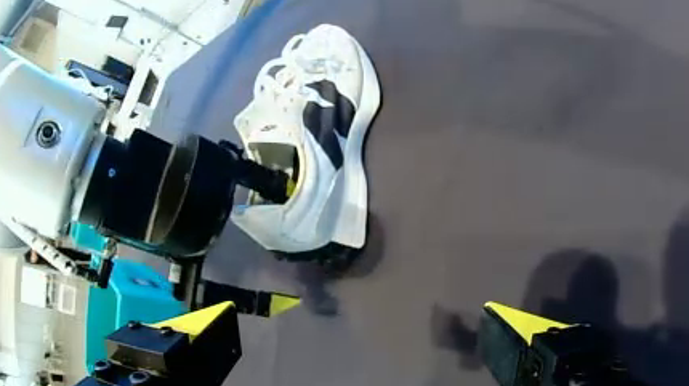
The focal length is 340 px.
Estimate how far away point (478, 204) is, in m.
0.270
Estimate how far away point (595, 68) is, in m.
0.232
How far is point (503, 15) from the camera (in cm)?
30.3
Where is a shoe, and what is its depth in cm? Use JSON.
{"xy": [305, 124], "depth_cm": 30.3}
